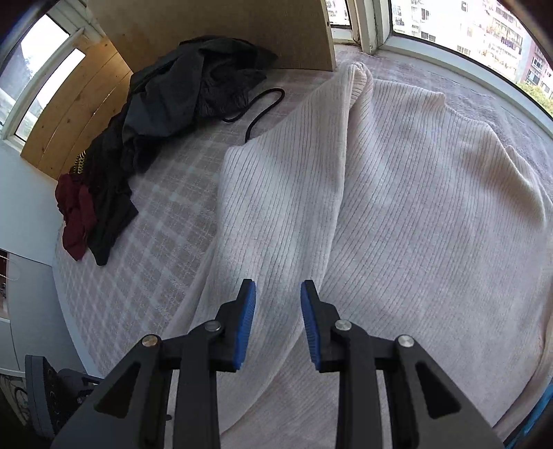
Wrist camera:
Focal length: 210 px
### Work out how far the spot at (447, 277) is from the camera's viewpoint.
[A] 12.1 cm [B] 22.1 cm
[A] 12.1 cm

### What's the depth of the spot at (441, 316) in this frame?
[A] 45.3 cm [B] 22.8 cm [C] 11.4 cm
[C] 11.4 cm

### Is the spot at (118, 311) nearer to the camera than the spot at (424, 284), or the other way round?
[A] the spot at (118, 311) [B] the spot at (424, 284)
[B] the spot at (424, 284)

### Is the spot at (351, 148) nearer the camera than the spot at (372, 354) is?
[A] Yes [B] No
[B] No

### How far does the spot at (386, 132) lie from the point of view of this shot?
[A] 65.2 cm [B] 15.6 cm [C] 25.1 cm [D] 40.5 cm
[B] 15.6 cm

